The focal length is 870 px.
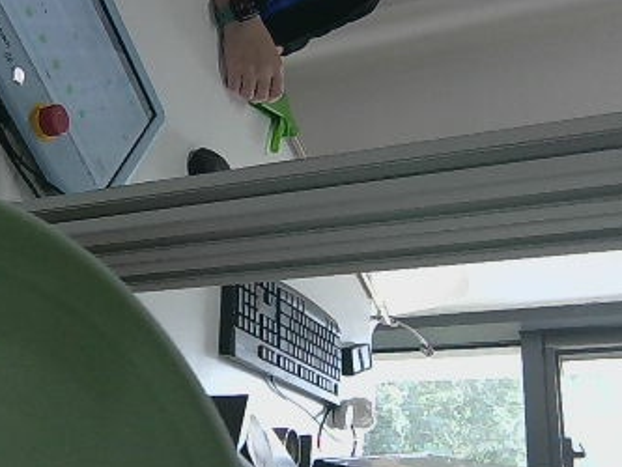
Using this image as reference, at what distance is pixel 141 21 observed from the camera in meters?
1.054

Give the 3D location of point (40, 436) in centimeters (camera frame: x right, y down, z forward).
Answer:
(-6.2, 4.7, 19.6)

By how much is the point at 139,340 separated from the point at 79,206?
27.1 cm

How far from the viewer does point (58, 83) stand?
82.5 centimetres

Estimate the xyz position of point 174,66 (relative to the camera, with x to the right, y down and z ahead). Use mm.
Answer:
(-179, -221, 1127)

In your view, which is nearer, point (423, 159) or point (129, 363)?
point (129, 363)

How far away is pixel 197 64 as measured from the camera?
1.199 metres

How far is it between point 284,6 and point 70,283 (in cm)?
136.2

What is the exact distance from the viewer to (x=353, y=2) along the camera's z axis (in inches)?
62.02

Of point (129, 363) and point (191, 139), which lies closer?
point (129, 363)

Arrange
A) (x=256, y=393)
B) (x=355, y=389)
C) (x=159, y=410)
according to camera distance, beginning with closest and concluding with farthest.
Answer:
(x=159, y=410)
(x=256, y=393)
(x=355, y=389)

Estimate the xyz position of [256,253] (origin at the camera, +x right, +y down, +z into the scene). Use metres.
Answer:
(-0.027, 0.010, 0.434)

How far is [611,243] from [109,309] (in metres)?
0.257

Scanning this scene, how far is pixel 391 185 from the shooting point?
0.389 metres

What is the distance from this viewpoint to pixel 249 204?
1.352 ft

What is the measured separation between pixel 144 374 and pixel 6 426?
3.4 centimetres

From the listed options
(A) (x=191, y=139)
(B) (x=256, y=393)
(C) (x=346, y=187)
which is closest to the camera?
(C) (x=346, y=187)

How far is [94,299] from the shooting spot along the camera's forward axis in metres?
0.197

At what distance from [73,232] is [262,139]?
38.10 inches

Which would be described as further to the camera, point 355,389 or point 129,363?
point 355,389

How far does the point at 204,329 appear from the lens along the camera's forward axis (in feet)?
3.656

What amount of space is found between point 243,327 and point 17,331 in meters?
1.008

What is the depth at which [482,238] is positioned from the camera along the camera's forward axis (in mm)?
399
